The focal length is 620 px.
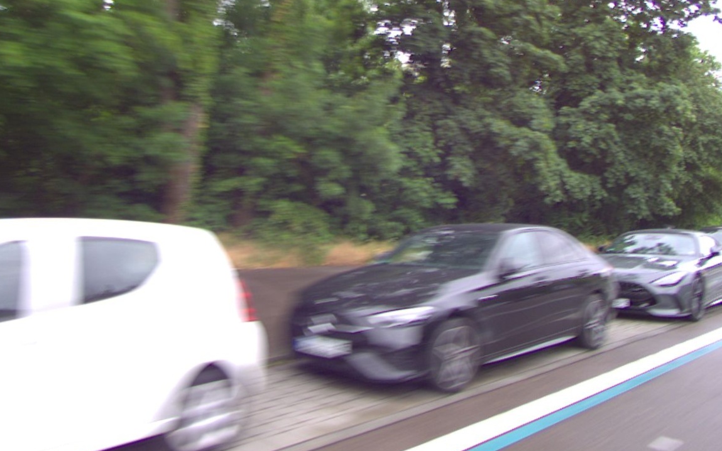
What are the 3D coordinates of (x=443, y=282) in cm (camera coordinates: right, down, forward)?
(72, 49, 570)

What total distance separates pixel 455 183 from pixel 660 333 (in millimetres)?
11262

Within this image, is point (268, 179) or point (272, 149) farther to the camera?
point (268, 179)

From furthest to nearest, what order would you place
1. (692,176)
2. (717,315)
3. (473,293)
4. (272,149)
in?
(692,176)
(272,149)
(717,315)
(473,293)

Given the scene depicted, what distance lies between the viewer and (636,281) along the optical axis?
390 inches

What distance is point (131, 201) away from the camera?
14350mm

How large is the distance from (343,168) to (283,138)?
233 cm

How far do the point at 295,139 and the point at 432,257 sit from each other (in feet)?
22.0

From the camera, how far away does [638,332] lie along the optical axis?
870 cm

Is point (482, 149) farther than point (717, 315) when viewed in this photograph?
Yes

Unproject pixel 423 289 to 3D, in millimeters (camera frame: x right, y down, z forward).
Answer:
(521, 532, 5490)

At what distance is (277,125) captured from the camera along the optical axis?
13.5 m

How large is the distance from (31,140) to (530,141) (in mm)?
12831

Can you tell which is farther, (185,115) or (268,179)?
(268,179)

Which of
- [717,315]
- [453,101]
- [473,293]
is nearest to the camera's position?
[473,293]

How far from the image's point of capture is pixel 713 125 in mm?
25488

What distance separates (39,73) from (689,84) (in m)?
23.2

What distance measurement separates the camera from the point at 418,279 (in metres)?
5.78

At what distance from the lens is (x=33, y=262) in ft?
10.2

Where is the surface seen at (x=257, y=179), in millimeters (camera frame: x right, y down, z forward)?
(-2149, -901, 12705)

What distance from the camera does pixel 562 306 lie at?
7030 mm

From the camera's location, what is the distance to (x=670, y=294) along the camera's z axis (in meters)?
9.76

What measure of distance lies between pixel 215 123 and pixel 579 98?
1557 cm
